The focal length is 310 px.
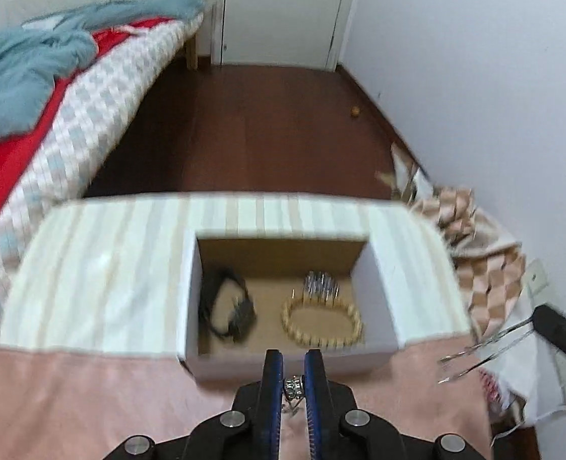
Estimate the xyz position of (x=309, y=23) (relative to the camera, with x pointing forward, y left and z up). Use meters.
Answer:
(1.858, -0.171, 1.501)

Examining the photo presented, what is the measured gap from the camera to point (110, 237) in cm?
34.9

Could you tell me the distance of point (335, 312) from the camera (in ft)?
1.04

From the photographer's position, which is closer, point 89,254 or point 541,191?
point 89,254

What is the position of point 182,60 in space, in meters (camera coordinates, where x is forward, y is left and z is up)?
(1.940, 0.729, 1.269)

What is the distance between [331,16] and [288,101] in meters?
0.89

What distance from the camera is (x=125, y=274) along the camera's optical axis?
0.32m

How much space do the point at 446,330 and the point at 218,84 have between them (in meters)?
1.84

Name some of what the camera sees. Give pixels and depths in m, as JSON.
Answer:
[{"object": "open white box", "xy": [371, 297], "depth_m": 0.290}]

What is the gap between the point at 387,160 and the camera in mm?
1376

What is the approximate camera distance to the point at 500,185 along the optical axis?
0.79 meters

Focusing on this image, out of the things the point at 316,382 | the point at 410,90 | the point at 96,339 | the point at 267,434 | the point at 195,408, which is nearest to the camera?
the point at 267,434

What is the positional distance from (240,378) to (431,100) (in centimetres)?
130.1

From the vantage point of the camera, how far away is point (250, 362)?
0.696 feet

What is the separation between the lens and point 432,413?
24.8cm

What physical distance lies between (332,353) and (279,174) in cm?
101.7

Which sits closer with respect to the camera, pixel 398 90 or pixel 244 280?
pixel 244 280

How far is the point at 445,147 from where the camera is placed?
1.07 meters
